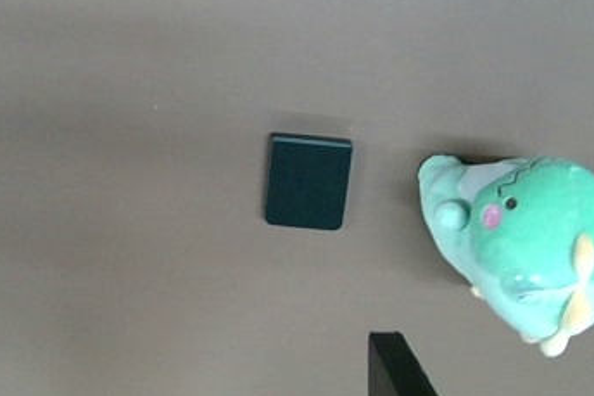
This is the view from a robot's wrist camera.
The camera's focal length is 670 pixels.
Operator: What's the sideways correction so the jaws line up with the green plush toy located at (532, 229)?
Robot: 219 millimeters right
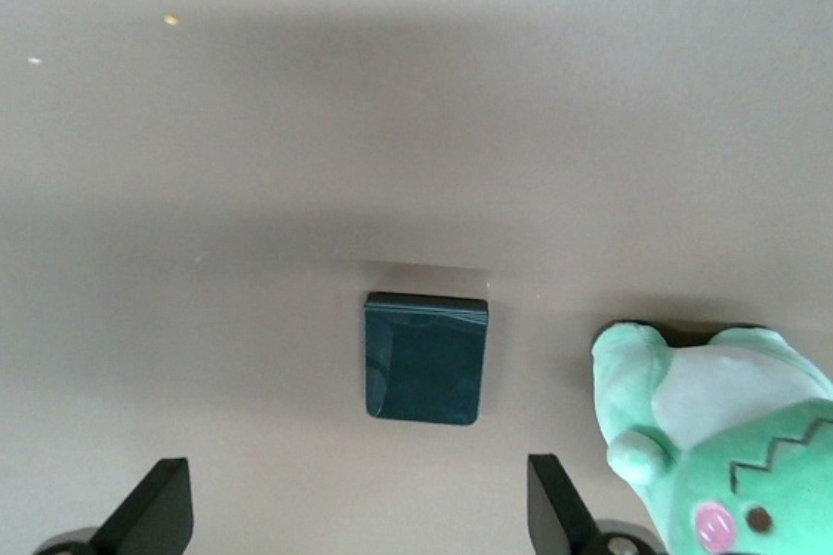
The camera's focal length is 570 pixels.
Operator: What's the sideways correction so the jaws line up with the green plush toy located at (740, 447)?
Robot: 134 millimeters right
